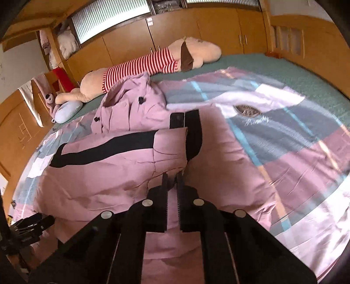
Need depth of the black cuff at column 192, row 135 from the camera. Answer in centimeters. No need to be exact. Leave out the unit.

21

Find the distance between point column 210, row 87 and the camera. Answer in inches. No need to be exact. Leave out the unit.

17

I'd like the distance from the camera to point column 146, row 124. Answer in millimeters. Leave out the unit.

324

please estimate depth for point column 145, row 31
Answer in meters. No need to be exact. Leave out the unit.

0.76

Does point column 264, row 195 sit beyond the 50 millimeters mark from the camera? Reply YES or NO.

YES

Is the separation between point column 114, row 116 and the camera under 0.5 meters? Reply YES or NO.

YES

